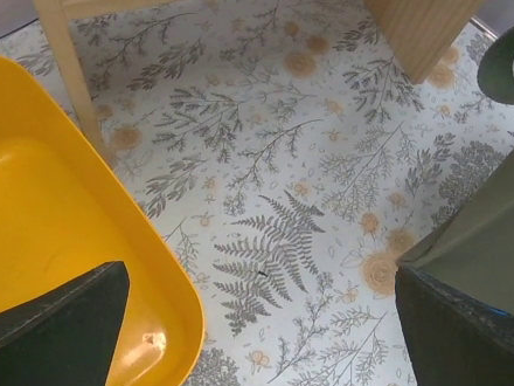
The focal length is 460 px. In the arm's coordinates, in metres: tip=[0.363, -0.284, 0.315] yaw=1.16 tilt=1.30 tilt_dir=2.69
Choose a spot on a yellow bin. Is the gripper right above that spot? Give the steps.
Yellow bin: pixel (12, 206)
Spot straight below the gripper: (207, 369)
Gap right in the picture: about -0.192 m
Gap up in the picture: about 0.140 m
Picture right, in the arm's axes = (cos(yaw), sin(yaw)) = (cos(1.16), sin(1.16)) = (0.399, 0.917)
Picture up, in the arm's axes = (-sin(yaw), cos(yaw)) = (-0.917, 0.399)
Move = gap right * picture right + gap up * picture up = -0.192 * (0.399, 0.917) + 0.140 * (-0.917, 0.399) = (-0.205, -0.120) m
Target = tip + move = (0.363, -0.284) + (-0.205, -0.120) = (0.158, -0.404) m
Length of the move = sqrt((-0.205)^2 + (-0.120)^2) = 0.238 m
Lined up (within 0.02 m)? 0.238 >= 0.02, so no
